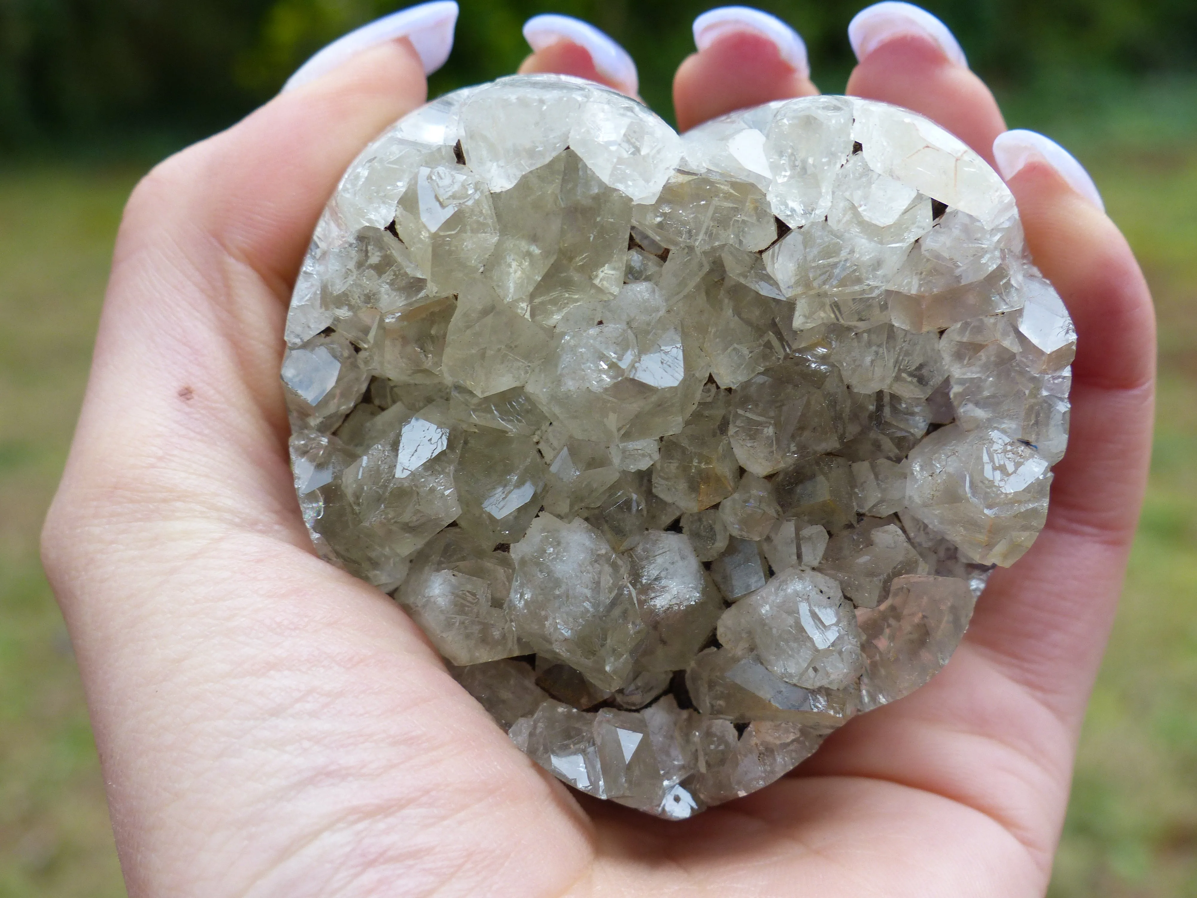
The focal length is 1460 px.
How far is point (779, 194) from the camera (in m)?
0.161
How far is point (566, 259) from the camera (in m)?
0.159
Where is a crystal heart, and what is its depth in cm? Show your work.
Position in the image: (672, 417)
Opposite edges: (289, 357), (1049, 477)
Apparent span = √((1049 − 289)² + (477 − 357)²) = 769 px
Actual span ≈ 8.7 cm
Depth = focal length × actual span ÷ apparent span = 1460 × 8.7 ÷ 769 = 16.5 cm
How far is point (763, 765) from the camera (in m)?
0.171
